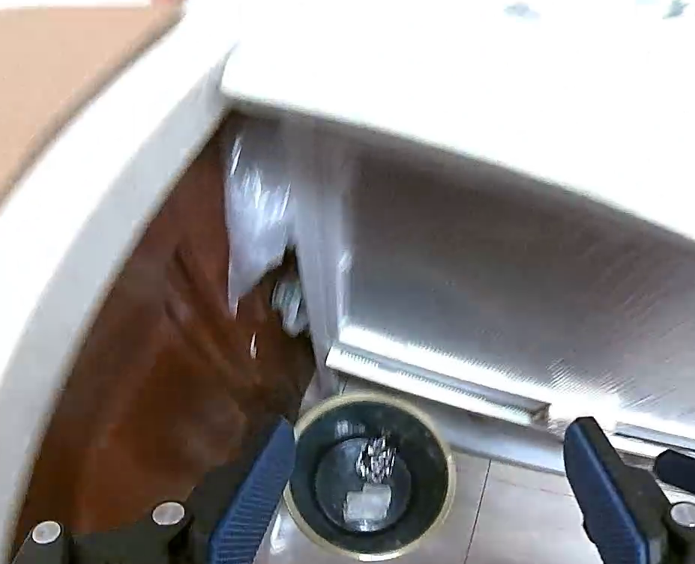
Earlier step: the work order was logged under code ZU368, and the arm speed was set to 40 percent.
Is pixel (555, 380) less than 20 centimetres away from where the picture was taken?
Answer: No
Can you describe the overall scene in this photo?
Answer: The camera looks down past bright white surfaces into a corner with a reddish-brown panel on the left and a greyish, shiny panel on the right. A dark round container with a few things inside stands on a light tiled floor, and clear plastic hangs above it. Two dark gripper fingers with blue pads reach in from the bottom of the view.
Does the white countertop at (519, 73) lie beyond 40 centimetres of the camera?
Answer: No
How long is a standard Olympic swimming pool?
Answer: A standard Olympic swimming pool is 50 metres long.
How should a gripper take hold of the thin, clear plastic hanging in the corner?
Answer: Pinch it gently and avoid tearing it
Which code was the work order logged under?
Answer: ZU368
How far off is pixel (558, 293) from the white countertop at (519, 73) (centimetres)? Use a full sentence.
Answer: In the real scene, the white countertop at (519, 73) and pixel (558, 293) are separated by 14.1 centimetres, point to point.
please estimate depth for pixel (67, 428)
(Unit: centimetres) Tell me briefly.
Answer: The depth of pixel (67, 428) is 19.0 centimetres.
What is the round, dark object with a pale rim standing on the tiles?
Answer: A bin or bucket
